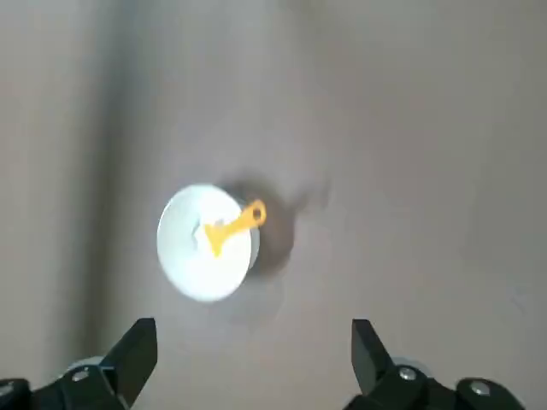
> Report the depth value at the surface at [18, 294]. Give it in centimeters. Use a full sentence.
From the viewpoint of this photo, the surface at [18, 294] is 54.0 cm away.
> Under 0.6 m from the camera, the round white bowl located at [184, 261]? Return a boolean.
true
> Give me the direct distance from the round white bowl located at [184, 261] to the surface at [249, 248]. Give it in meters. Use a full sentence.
The surface at [249, 248] lies at a distance from the round white bowl located at [184, 261] of about 0.098 m.
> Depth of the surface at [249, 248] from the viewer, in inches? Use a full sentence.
The surface at [249, 248] appears at a camera distance of 13.0 in.
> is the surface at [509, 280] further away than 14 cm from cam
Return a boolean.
true
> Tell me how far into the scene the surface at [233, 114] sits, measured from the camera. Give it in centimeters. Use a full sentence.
The estimated depth of the surface at [233, 114] from the camera is 37.2 cm.
